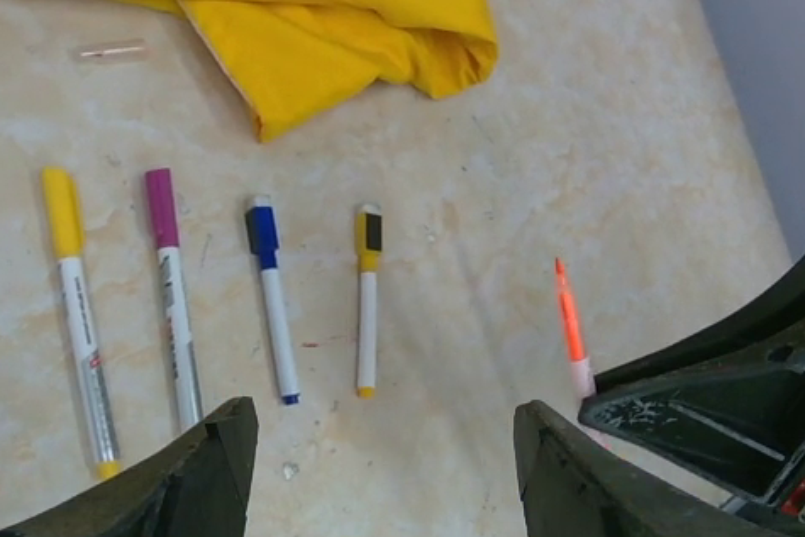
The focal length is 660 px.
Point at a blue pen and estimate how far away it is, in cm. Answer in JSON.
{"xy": [260, 217], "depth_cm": 34.3}
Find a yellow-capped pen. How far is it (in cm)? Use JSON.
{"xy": [368, 221], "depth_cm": 38.1}
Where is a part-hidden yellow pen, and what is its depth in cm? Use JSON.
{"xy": [60, 188], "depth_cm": 29.5}
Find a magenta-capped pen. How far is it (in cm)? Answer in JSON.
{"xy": [158, 180], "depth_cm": 31.9}
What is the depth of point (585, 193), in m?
0.511
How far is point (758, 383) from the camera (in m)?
0.252
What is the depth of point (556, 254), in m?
0.480
